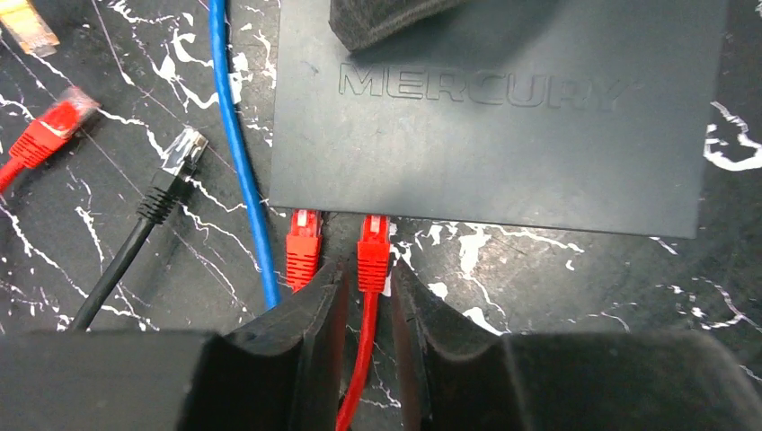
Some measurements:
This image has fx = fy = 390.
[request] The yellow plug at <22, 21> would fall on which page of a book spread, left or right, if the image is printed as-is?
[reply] left
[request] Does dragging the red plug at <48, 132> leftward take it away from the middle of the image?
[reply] yes
